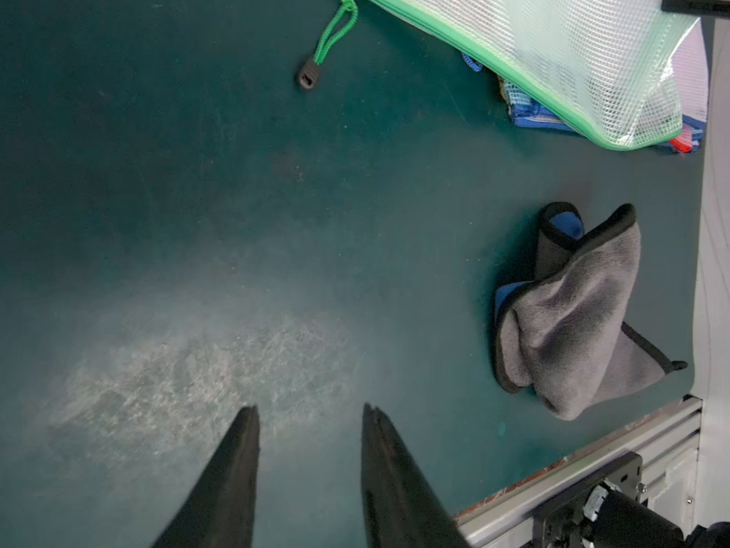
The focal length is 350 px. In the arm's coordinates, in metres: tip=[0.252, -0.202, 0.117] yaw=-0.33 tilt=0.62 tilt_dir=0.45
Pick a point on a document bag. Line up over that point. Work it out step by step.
Document bag: pixel (548, 29)
Spot straight below the gripper: (228, 327)
Gap right in the picture ≈ 0.238 m
Gap up in the picture ≈ 0.188 m
Picture right, in the arm's axes = (cos(yaw), sin(yaw)) = (cos(-0.33), sin(-0.33)) = (0.946, -0.324)
Picture up, in the arm's axes = (-sin(yaw), cos(yaw)) = (0.324, 0.946)
Move = gap right * picture right + gap up * picture up = 0.238 * (0.946, -0.324) + 0.188 * (0.324, 0.946) = (0.286, 0.101) m
New position = tip + move = (0.252, -0.202) + (0.286, 0.101) = (0.538, -0.101) m
Distance to move = sqrt(0.286^2 + 0.101^2) = 0.303 m
Lined up before moving (within 0.02 m)? 0.303 >= 0.02, so no
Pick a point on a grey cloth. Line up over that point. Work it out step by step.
Grey cloth: pixel (576, 319)
Spot straight below the gripper: (228, 327)
Gap right in the picture ≈ 0.274 m
Gap up in the picture ≈ -0.022 m (as if seen from straight overhead; perspective puts the point's pixel above the landing spot)
Picture right, in the arm's axes = (cos(yaw), sin(yaw)) = (cos(-0.33), sin(-0.33)) = (0.946, -0.324)
Picture up, in the arm's axes = (-sin(yaw), cos(yaw)) = (0.324, 0.946)
Move = gap right * picture right + gap up * picture up = 0.274 * (0.946, -0.324) + (-0.022) * (0.324, 0.946) = (0.252, -0.110) m
New position = tip + move = (0.252, -0.202) + (0.252, -0.110) = (0.504, -0.312) m
Distance to move = sqrt(0.252^2 + (-0.110)^2) = 0.275 m
Lined up before moving (within 0.02 m)? 0.275 >= 0.02, so no
